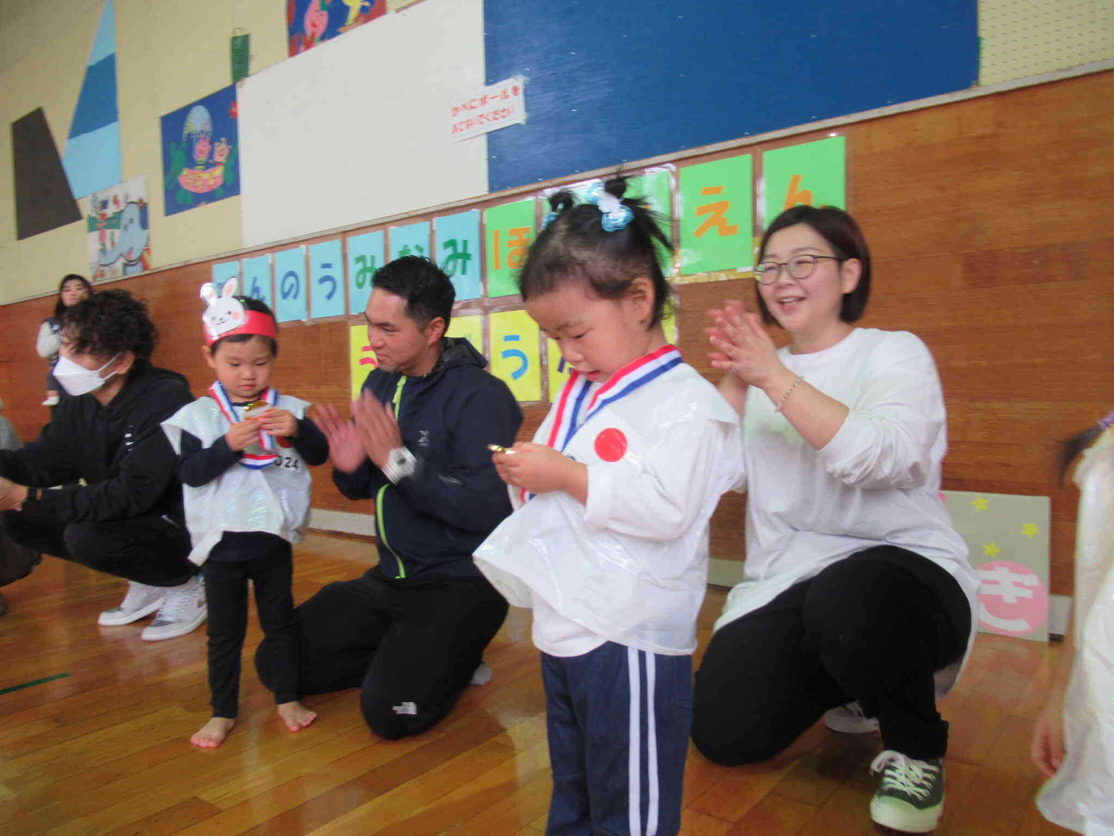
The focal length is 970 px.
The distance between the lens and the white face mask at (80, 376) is 2.24 m.
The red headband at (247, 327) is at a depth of 1.88 m.
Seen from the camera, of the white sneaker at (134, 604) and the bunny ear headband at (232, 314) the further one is the white sneaker.
